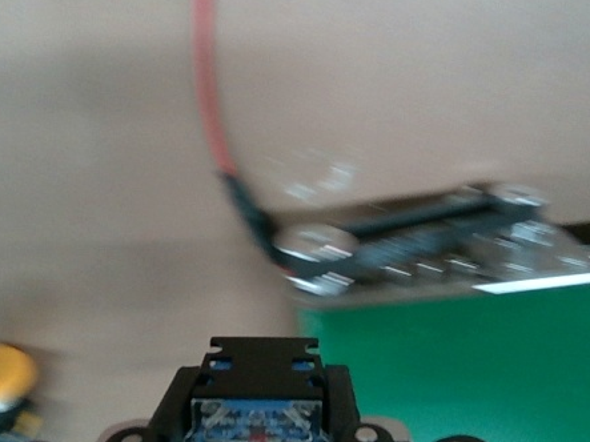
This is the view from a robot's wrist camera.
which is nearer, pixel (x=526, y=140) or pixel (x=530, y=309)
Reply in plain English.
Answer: Between pixel (x=526, y=140) and pixel (x=530, y=309), the one that comes first in depth is pixel (x=530, y=309).
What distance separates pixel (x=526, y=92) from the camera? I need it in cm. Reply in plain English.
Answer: The z-distance from the camera to pixel (x=526, y=92) is 25.5 centimetres.
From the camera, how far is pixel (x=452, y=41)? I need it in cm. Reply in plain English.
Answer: In camera coordinates, pixel (x=452, y=41) has a depth of 24.4 centimetres.
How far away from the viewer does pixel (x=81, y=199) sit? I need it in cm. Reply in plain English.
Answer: Pixel (x=81, y=199) is at a depth of 26.8 centimetres.
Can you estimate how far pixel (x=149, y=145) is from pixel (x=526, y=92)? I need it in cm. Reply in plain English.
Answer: The direct distance between pixel (x=526, y=92) and pixel (x=149, y=145) works out to 19.1 centimetres.
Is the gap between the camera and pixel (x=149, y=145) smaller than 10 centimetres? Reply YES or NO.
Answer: NO
